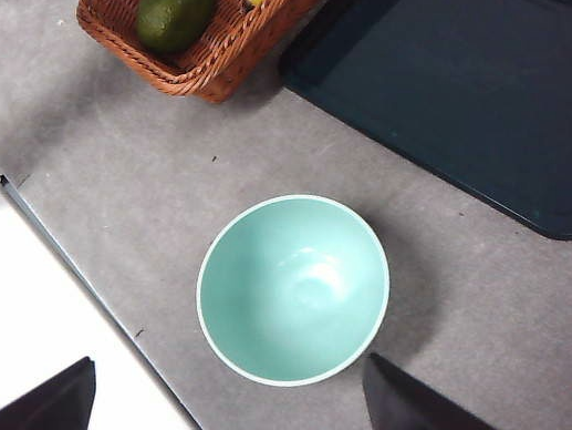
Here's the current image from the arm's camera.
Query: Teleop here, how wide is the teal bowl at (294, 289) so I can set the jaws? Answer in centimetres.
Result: I'd say 11.7 centimetres.
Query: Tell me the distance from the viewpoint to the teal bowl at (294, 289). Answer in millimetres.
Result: About 357 millimetres from the camera.
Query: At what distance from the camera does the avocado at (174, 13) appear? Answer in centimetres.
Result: That's 44.7 centimetres.
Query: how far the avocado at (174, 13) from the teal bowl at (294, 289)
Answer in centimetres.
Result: Approximately 27.3 centimetres.
